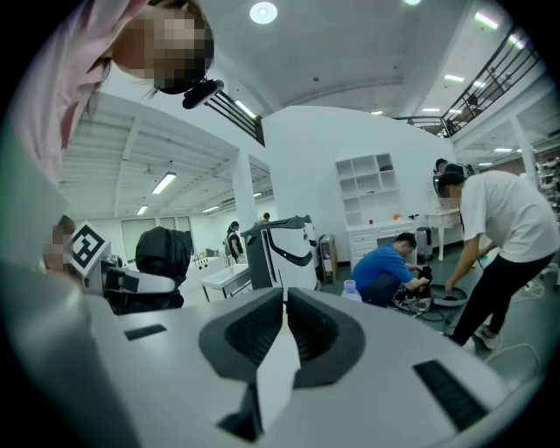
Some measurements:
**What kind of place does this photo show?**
It shows a large indoor workshop or lab with white walls and ceiling lights.

**From where this photo was taken, how far away is the dark-and-white machine at (x=284, y=249) (meters)? Roughly is fine. Use a full sentence.**
Along the camera's viewing axis, the dark-and-white machine at (x=284, y=249) is 1.2 m out.

**In three-dimensional space, how far apart are the spot at (x=230, y=108) and the spot at (x=184, y=160) (meters)? Roughly is fine. Use a full sentence.**
A straight line from the spot at (x=230, y=108) to the spot at (x=184, y=160) would be 1.4 m long.

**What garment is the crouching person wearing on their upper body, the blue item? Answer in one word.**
Shirt

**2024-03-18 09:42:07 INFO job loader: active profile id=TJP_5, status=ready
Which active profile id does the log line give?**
TJP_5

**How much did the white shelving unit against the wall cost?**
The photo can't show what the shelving unit cost, so I can't tell.

**Could you tell me how far apart the dark-and-white machine at (x=284, y=249) and the spot at (x=372, y=208) really are (meters)? Roughly is fine. Use a full sentence.**
A string stretched from the dark-and-white machine at (x=284, y=249) to the spot at (x=372, y=208) would measure 1.7 m.

